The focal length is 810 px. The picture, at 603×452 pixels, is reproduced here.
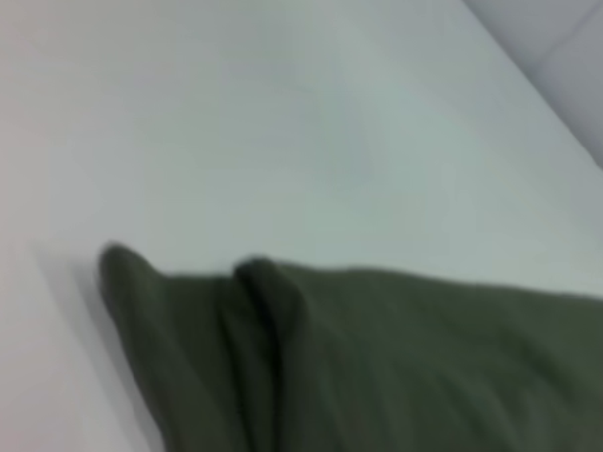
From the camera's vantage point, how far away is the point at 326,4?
28.51 inches

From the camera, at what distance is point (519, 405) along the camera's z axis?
390 mm

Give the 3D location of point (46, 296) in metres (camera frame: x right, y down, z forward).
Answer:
(-0.081, 0.022, 0.260)

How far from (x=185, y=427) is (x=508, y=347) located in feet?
0.739

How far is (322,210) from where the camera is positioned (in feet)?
1.411

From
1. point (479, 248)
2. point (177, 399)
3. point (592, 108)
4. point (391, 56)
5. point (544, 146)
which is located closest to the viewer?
point (177, 399)

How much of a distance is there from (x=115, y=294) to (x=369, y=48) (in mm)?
493

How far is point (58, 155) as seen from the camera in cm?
31.5

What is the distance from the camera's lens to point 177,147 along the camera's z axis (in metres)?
0.378

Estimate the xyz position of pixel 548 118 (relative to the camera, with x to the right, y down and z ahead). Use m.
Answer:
(0.311, -0.136, 1.032)

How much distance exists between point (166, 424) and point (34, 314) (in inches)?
2.08

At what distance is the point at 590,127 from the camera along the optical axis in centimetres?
109.9

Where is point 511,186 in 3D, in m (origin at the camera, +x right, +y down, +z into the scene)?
(0.180, -0.034, 0.700)

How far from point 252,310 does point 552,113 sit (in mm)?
866

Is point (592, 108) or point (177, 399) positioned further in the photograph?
point (592, 108)

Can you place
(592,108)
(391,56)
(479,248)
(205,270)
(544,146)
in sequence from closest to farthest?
(205,270) < (479,248) < (391,56) < (544,146) < (592,108)

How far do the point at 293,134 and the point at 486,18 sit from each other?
0.841 m

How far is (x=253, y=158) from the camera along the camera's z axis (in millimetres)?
421

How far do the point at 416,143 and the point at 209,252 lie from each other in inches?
12.37

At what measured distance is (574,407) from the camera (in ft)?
1.415

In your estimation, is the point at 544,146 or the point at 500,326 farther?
the point at 544,146

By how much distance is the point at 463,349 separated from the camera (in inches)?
15.59

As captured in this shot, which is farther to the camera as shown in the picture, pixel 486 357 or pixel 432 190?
pixel 432 190
